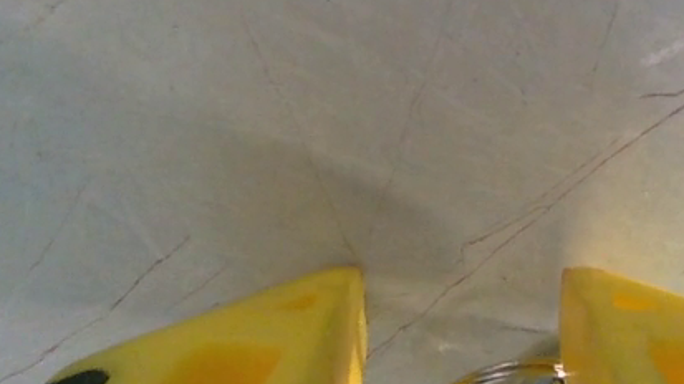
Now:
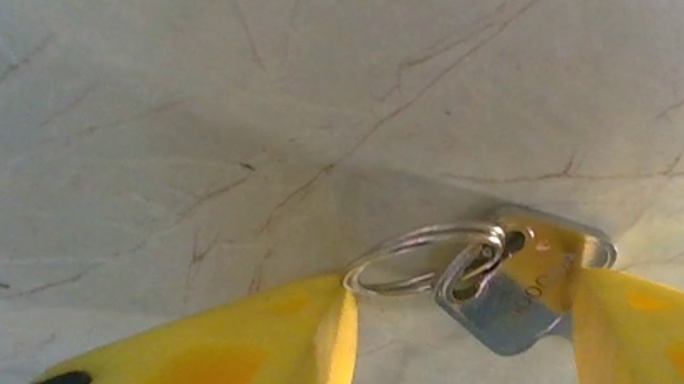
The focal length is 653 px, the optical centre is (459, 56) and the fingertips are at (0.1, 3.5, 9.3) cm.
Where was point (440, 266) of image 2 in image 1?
out of view
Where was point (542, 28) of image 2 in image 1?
[579, 209]
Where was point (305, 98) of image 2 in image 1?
[386, 273]
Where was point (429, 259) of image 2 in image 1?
out of view
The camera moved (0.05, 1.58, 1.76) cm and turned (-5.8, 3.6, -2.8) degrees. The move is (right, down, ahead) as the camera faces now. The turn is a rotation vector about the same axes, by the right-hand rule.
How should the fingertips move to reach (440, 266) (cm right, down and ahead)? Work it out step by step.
Same point in image 1: out of view, so can't triangulate
Depth ≈ 9.2 cm
Right of the camera = (x - centre x) × depth / focal length = (440 - 459) × 9.2 / 653 = -0.3 cm
Down from the camera = (y - centre y) × depth / focal length = (266 - 56) × 9.2 / 653 = 3.0 cm
From the fingertips = (right, down, depth) - fingertips = (-0.3, 3.0, 9.2) - (0.1, 3.5, 9.3) = (-0.4, -0.5, -0.1) cm
Would closing now pinch that exact spot? yes
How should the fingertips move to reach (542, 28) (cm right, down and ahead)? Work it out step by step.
Same point in image 1: (579, 209)
Lens distortion: small
Corrected for the turn = (579, 209) rotated by (5.8, -3.6, 2.8) degrees = (529, 144)
Parallax in y = 144 - 28 = 116 px
Pixels from centre = 144 - 56 = 88 px
Depth = (focal length × move down - pixels from centre × move ahead) / parallax = (653 × 1.58 - 88 × 1.76) / 116 = (1031.74 - 154.88) / 116 = 876.86 / 116 = 7.6 cm
Right of the camera = (x - centre x) × depth / focal length = (542 - 459) × 7.6 / 653 = 1.0 cm
Down from the camera = (y - centre y) × depth / focal length = (28 - 56) × 7.6 / 653 = -0.3 cm
From the fingertips = (right, down, depth) - fingertips = (1.0, -0.3, 7.6) - (0.1, 3.5, 9.3) = (0.9, -3.8, -1.7) cm
Would closing now pinch that exact spot? no
